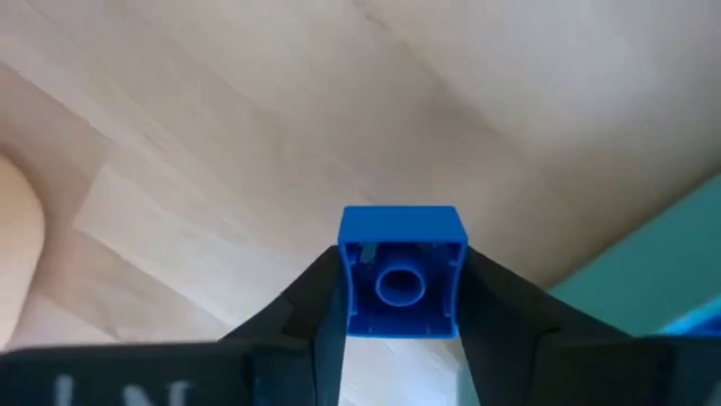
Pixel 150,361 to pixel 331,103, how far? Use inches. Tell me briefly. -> The distance is about 4.2 in.
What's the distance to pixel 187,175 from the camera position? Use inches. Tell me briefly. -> Roughly 5.7 in from the viewpoint.
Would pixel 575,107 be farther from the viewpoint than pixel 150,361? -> Yes
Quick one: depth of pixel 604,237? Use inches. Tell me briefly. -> Close to 5.6 in.
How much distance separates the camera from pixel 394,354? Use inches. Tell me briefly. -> Looks like 6.9 in.
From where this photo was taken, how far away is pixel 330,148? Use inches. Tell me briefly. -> It's about 5.4 in away.
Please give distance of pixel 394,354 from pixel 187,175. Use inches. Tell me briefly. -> They're about 4.9 in apart.
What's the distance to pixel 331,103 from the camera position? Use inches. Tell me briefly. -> Close to 5.1 in.
